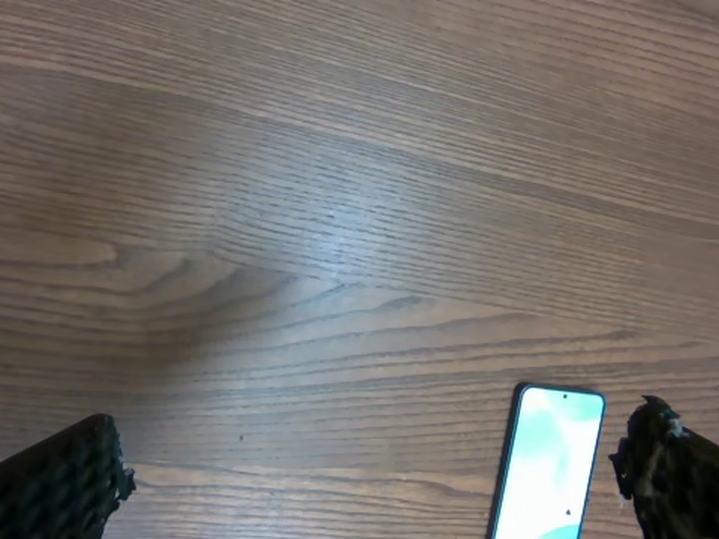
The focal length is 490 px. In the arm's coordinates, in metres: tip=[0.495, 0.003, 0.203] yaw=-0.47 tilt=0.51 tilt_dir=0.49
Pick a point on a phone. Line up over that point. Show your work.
Phone: pixel (556, 418)
Going straight down, the gripper lands at: (252, 312)
Error right in the image ≈ 0.215 m
Error up in the image ≈ -0.084 m
Image right, in the arm's axes = (cos(yaw), sin(yaw)) = (cos(-0.47), sin(-0.47)) = (0.892, -0.453)
Image up, in the arm's axes = (-sin(yaw), cos(yaw)) = (0.453, 0.892)
Move = error right * image right + error up * image up = 0.215 * (0.892, -0.453) + (-0.084) * (0.453, 0.892) = (0.154, -0.172) m
New position = tip + move = (0.495, 0.003) + (0.154, -0.172) = (0.649, -0.169) m
Length of the move = sqrt(0.154^2 + (-0.172)^2) = 0.231 m
Lined up before moving (within 0.02 m)? 0.231 >= 0.02, so no
